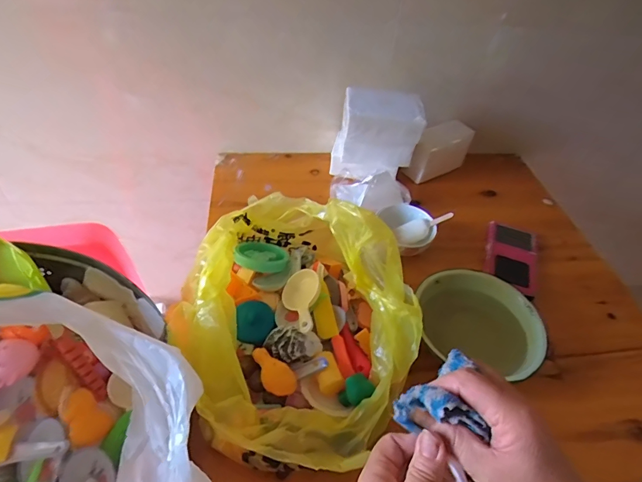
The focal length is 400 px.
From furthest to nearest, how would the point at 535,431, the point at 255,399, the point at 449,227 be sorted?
the point at 449,227 > the point at 255,399 > the point at 535,431

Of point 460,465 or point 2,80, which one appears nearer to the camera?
point 460,465

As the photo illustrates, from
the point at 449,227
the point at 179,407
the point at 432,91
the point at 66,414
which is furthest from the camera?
the point at 432,91

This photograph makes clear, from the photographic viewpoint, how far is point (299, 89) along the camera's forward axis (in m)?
0.774

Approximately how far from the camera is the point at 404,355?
0.447 metres

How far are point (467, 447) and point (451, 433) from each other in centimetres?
1.3

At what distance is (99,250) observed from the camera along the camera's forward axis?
0.579 m

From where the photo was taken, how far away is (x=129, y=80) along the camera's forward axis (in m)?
0.758

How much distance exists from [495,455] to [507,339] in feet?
0.979

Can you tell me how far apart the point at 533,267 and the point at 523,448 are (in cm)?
47.2

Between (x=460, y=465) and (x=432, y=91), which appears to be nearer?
(x=460, y=465)

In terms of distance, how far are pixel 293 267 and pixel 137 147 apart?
50.9 centimetres

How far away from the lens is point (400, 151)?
29.02 inches

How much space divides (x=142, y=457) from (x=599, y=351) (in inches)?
23.54

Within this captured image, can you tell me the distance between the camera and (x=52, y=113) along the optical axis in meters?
0.763

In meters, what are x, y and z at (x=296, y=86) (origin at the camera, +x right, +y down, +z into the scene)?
(-0.047, -0.295, 0.768)

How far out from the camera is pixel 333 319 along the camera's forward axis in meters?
0.492

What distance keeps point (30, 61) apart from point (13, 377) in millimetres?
595

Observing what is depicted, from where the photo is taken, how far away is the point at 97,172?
86.0 centimetres

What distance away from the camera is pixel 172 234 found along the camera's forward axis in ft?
3.381

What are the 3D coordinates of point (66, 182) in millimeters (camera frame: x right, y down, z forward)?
(-550, -126, 872)

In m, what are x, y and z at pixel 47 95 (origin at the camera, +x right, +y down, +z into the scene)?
(-0.503, -0.268, 0.740)

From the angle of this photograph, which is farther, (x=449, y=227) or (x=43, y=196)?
(x=43, y=196)
